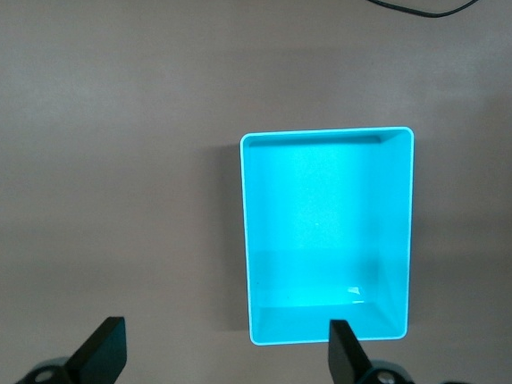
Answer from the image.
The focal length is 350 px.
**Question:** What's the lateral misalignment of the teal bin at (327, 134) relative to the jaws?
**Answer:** 12.0 cm right

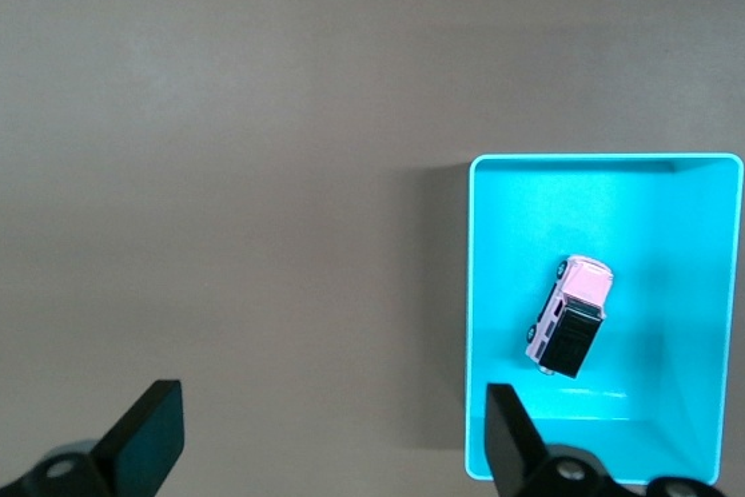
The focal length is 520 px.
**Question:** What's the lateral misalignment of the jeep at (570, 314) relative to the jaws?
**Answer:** 21.6 cm right

